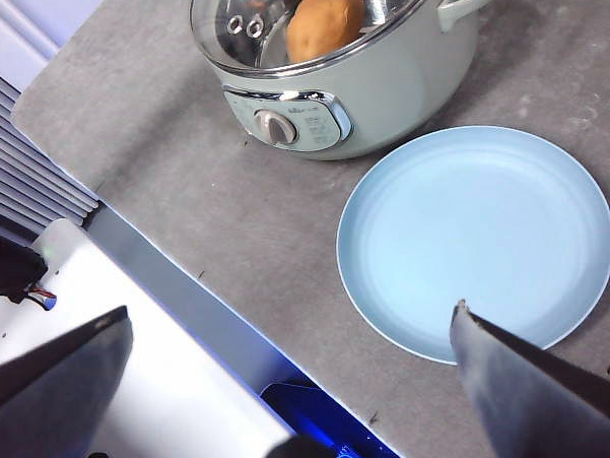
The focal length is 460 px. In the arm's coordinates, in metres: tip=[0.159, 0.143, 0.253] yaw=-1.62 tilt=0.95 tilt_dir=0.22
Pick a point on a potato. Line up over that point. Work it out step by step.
Potato: at (324, 22)
Going straight down, the gripper lands at: (407, 427)
Gap right in the image: about -0.020 m
Gap up in the image: about 0.317 m
Image right, in the arm's axes = (cos(yaw), sin(yaw)) = (cos(-1.62), sin(-1.62)) = (-0.049, -0.999)
Image up, in the arm's axes = (-sin(yaw), cos(yaw)) = (0.999, -0.049)
Move = gap right * image right + gap up * image up = -0.020 * (-0.049, -0.999) + 0.317 * (0.999, -0.049) = (0.318, 0.004) m
New position = tip + move = (0.159, 0.143) + (0.318, 0.004) = (0.477, 0.147) m
Distance to move = sqrt(0.318^2 + 0.004^2) = 0.318 m
Lined up before moving (within 0.02 m)? 0.318 >= 0.02, so no
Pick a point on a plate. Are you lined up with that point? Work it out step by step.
Plate: at (477, 231)
Going straight down, the gripper lands at: (407, 427)
Gap right in the image: about 0.075 m
Gap up in the image: about 0.142 m
Image right, in the arm's axes = (cos(yaw), sin(yaw)) = (cos(-1.62), sin(-1.62)) = (-0.049, -0.999)
Image up, in the arm's axes = (-sin(yaw), cos(yaw)) = (0.999, -0.049)
Move = gap right * image right + gap up * image up = 0.075 * (-0.049, -0.999) + 0.142 * (0.999, -0.049) = (0.138, -0.082) m
New position = tip + move = (0.159, 0.143) + (0.138, -0.082) = (0.297, 0.061) m
Distance to move = sqrt(0.138^2 + (-0.082)^2) = 0.161 m
Lined up (within 0.02 m)? 0.161 >= 0.02, so no
